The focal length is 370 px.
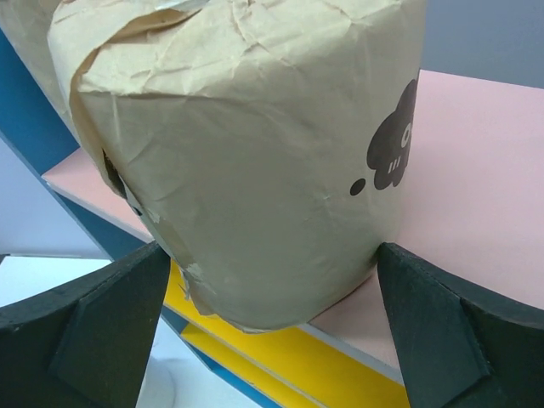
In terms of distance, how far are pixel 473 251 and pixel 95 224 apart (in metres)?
0.26

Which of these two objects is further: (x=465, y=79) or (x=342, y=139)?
(x=465, y=79)

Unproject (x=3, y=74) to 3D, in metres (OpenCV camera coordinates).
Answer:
(-0.153, -0.074, 0.211)

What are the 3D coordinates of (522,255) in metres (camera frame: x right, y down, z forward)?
(0.105, 0.022, 0.152)

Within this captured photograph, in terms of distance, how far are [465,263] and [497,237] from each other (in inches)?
0.82

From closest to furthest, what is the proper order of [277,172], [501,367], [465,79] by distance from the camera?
[501,367], [277,172], [465,79]

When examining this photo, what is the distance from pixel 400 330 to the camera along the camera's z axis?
12.1cm

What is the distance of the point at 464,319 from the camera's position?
8.0 cm

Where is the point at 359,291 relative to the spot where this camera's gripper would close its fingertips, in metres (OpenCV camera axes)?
(0.036, 0.019, 0.006)

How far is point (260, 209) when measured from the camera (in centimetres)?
9.5

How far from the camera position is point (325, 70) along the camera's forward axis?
0.07 metres

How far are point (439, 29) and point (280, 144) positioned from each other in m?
0.32

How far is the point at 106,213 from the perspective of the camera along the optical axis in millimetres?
215

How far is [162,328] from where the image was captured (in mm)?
607

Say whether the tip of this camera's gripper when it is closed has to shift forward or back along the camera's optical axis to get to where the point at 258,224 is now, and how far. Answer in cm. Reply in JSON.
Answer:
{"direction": "back", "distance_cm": 4.9}

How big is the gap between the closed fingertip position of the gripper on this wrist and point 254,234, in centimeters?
4.8

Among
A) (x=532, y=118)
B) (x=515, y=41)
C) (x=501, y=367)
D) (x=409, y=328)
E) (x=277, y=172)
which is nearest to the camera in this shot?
(x=501, y=367)

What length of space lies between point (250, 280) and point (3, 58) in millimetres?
200

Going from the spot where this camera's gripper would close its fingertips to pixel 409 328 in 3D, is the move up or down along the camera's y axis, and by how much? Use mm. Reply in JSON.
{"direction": "down", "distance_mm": 21}

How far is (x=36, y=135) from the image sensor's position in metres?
0.24

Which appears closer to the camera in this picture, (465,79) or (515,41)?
(465,79)

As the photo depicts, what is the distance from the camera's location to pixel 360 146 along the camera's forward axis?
0.09 metres

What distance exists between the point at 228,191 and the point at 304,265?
1.77 inches

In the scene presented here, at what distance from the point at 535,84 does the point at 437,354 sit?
36.1 cm

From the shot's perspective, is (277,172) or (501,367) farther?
(277,172)

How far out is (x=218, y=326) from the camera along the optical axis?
0.29 m

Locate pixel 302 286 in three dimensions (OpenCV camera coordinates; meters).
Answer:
(0.011, 0.029, 0.129)
